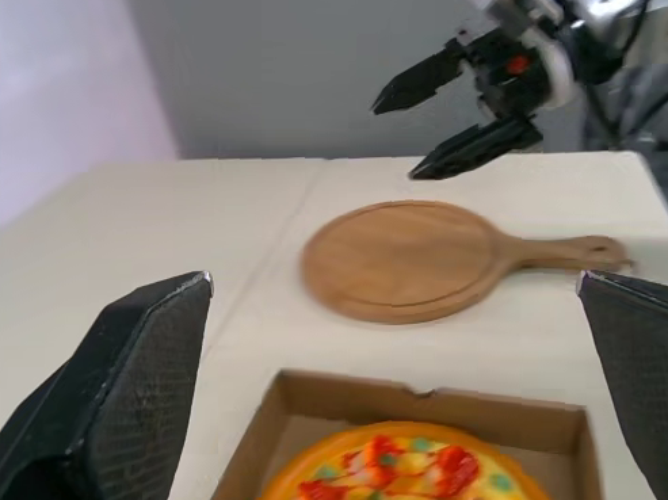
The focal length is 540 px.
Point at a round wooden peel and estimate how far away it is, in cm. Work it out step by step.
Pixel: (400, 260)
Opposite edges: (302, 262), (626, 262)
Size in the image = 626 - 302 = 324 px
Actual size ≈ 30.3 cm
Distance from the camera = focal length × actual size / size in the image = 540 × 30.3 / 324 = 50.5 cm
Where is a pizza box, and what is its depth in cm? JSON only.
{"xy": [308, 407], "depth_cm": 36.9}
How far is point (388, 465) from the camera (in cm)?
30.1
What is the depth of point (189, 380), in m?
0.088
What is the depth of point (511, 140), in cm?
36.1
